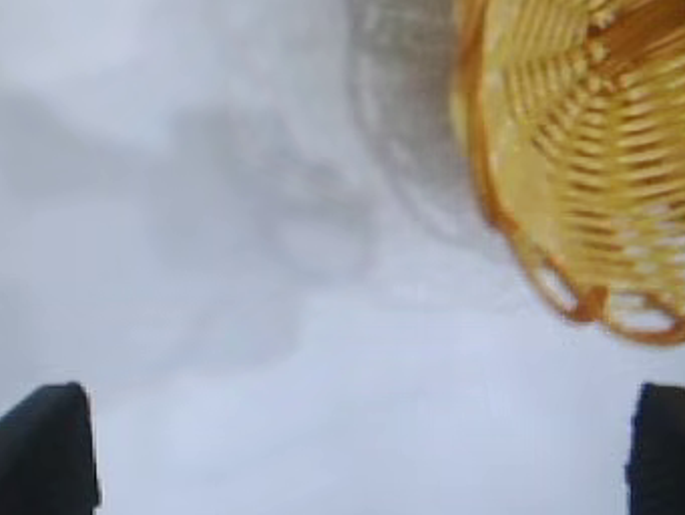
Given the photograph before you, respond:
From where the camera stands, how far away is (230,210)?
0.219m

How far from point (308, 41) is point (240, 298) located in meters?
0.057

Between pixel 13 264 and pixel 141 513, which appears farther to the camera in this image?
pixel 141 513

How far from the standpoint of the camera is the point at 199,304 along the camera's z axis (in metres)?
0.224

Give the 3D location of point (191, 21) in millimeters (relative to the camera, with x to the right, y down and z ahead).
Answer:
(-30, -46, 203)

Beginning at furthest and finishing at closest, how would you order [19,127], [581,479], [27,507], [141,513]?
1. [581,479]
2. [141,513]
3. [19,127]
4. [27,507]

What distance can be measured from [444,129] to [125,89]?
0.070 m

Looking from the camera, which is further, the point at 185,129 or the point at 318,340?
the point at 318,340

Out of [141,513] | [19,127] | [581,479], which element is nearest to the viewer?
[19,127]

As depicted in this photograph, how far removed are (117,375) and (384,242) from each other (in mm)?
65

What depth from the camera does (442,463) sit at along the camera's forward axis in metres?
0.257

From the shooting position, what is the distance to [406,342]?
0.243 metres

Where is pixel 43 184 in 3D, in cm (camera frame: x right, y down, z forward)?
(-5.9, -1.4, 20.5)

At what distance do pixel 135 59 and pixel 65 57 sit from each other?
0.043 feet

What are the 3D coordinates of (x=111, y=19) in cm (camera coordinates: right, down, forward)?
(-4.4, -4.5, 19.8)

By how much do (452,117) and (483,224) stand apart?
0.090ft

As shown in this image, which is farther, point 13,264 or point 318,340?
point 318,340

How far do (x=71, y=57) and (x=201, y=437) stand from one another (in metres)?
0.088

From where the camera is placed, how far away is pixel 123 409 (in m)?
0.226

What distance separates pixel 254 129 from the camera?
0.705ft

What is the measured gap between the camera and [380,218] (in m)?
0.231

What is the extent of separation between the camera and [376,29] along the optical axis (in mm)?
216

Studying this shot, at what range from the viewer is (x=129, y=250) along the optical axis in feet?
0.705
